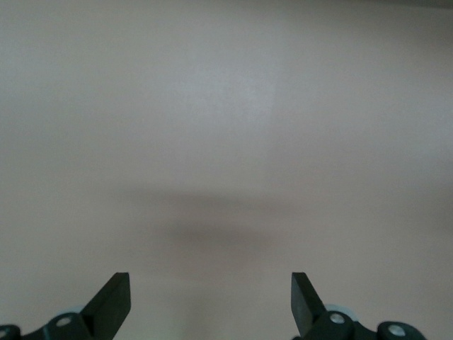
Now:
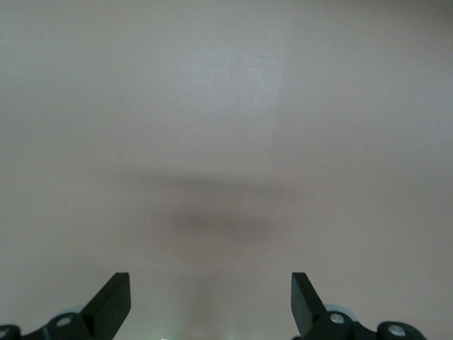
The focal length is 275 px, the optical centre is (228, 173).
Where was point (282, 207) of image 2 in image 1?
[275, 222]
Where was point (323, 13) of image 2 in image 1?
[312, 37]
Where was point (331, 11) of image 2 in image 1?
[320, 36]
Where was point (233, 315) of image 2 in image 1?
[228, 330]
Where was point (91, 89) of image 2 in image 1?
[92, 107]
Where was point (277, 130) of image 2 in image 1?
[270, 147]
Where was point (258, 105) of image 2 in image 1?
[252, 123]
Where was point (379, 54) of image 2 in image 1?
[365, 75]
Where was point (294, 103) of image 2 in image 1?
[286, 121]
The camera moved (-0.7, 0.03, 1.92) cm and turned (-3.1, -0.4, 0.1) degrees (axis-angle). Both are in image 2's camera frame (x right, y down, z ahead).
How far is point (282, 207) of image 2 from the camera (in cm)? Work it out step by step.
Same point in image 1: (275, 222)
Lens distortion: small
Without the rotation = (275, 222) rotated by (3.1, 0.4, -0.1) degrees = (277, 207)
Parallax in x = 277 - 282 = -5 px, too small to triangulate
Depth by eye ≈ 60.5 cm
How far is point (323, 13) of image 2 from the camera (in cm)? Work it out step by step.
Same point in image 1: (312, 37)
Lens distortion: small
Without the rotation = (312, 37) rotated by (3.1, 0.4, -0.1) degrees = (316, 17)
Parallax in x = 316 - 323 = -7 px, too small to triangulate
Depth by eye ≈ 52.8 cm
